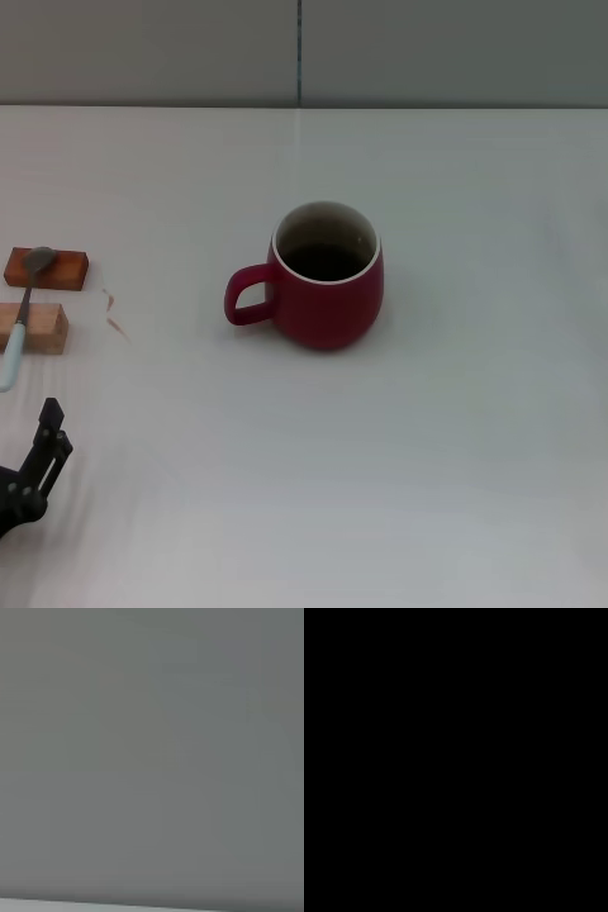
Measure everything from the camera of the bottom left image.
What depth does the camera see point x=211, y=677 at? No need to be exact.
Around 54 centimetres.
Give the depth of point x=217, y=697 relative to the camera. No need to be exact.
Around 54 centimetres.
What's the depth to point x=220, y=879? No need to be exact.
Around 56 centimetres.
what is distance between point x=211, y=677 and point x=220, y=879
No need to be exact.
Around 12 centimetres.
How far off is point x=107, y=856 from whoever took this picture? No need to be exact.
Around 54 centimetres.
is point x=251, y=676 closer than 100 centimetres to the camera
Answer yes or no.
Yes.
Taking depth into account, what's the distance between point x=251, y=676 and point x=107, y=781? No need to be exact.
Around 10 centimetres.
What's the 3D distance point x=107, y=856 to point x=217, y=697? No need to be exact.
Around 11 centimetres.
